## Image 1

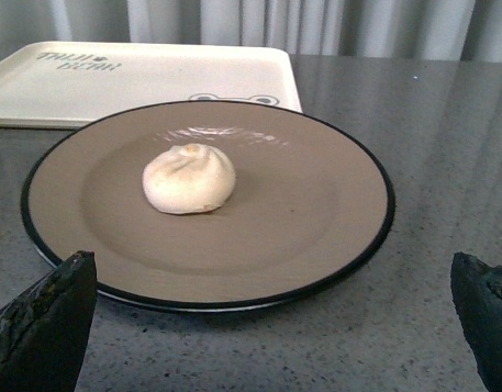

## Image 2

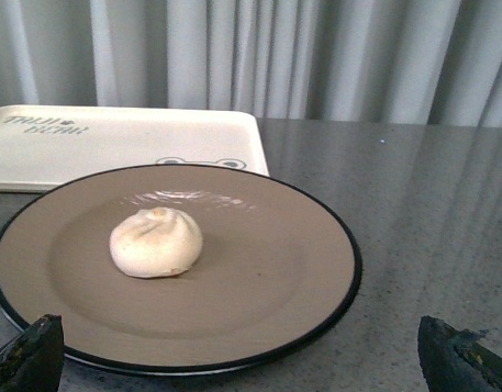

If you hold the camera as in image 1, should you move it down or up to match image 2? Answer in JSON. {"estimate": "up"}
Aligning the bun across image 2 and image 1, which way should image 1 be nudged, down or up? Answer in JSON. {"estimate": "down"}
